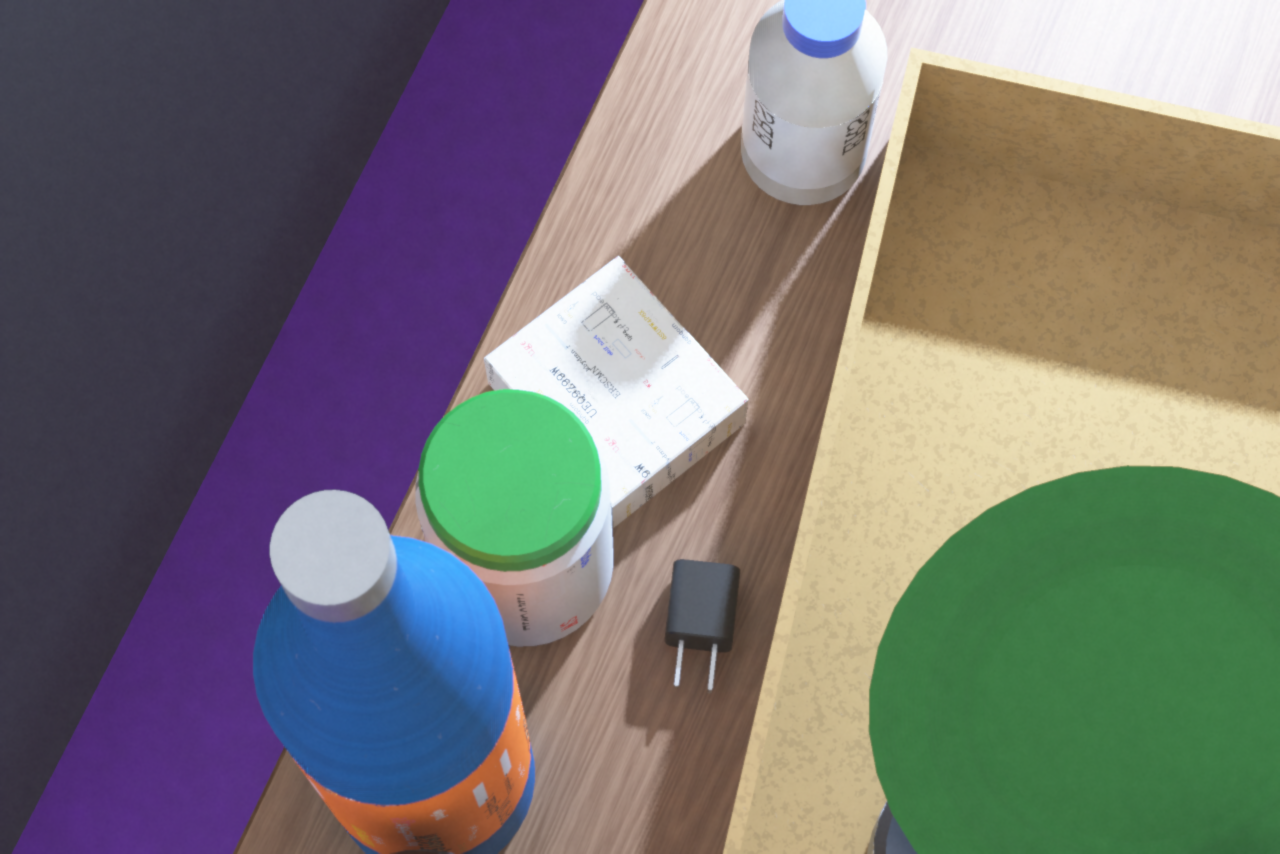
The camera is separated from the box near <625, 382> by 87 cm.
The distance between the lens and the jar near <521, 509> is 77 cm.
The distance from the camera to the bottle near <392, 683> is 63 cm.
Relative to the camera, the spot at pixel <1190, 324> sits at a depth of 91 cm.
